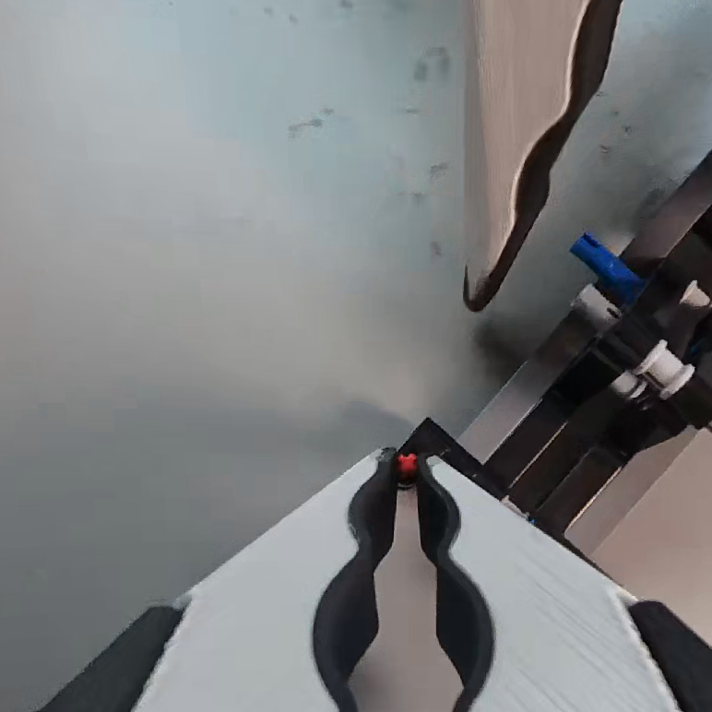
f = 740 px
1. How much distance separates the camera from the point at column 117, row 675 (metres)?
~0.081 metres
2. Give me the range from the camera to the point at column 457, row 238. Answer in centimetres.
~18.8 centimetres
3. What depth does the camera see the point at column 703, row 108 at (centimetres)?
~20.2 centimetres
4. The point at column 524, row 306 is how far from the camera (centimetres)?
~18.3 centimetres
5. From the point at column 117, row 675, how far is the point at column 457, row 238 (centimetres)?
~13.5 centimetres
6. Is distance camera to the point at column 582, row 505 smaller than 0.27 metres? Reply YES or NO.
YES
